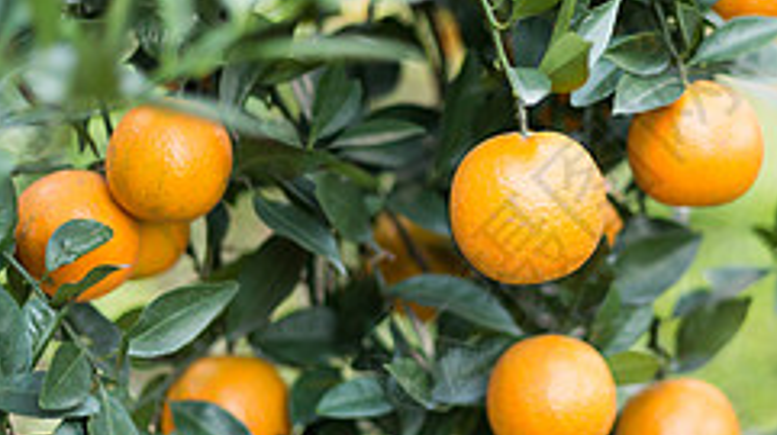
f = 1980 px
| the orange @ (527, 207) z distance from camera | 0.799 metres |
| the spot at (472, 85) observed depth | 0.920 metres |
| viewer distance to the spot at (540, 165) | 0.800 metres |
| the spot at (459, 339) camera depth | 0.945 metres |
| camera range to the spot at (324, 320) | 0.966 metres |
| the spot at (472, 85) → the orange @ (527, 207) length | 0.137 metres |
